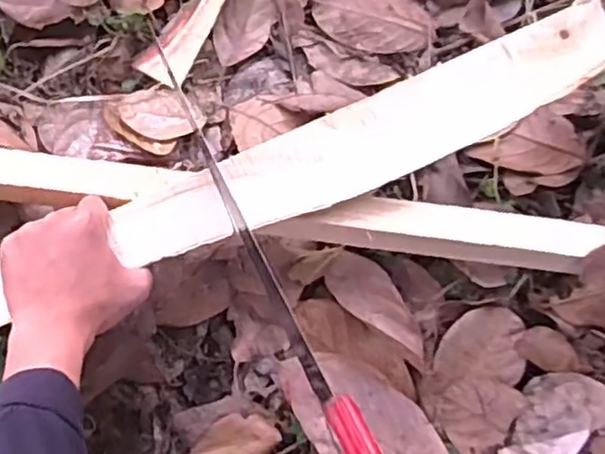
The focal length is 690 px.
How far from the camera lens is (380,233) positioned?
0.582 m

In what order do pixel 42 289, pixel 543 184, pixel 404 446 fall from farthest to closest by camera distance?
1. pixel 543 184
2. pixel 404 446
3. pixel 42 289

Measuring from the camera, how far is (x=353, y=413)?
42.1 centimetres

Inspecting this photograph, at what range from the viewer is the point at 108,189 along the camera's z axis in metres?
0.553

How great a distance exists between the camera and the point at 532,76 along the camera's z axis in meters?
0.597

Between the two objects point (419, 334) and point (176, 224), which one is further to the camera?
point (419, 334)

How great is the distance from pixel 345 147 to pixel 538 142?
21.0 cm

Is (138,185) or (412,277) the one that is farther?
(412,277)

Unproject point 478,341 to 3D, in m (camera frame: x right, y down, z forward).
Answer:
(0.140, 0.092, 0.606)

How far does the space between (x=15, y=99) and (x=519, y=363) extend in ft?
1.615

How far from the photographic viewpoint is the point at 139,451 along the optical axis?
59.4 centimetres

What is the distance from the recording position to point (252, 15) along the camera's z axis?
2.223 ft

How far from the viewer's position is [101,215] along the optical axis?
1.686 feet

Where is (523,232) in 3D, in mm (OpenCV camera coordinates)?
(178, 3, 606)

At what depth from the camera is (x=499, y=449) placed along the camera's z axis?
616mm

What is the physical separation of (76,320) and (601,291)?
16.20 inches

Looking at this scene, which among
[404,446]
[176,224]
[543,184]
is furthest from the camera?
[543,184]

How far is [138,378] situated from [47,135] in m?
0.234

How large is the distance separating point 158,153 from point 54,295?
19.6cm

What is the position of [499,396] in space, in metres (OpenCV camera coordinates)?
(0.157, 0.136, 0.611)

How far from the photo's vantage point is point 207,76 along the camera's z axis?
26.39 inches

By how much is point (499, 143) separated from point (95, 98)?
38.2cm

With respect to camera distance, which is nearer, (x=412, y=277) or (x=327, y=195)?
(x=327, y=195)
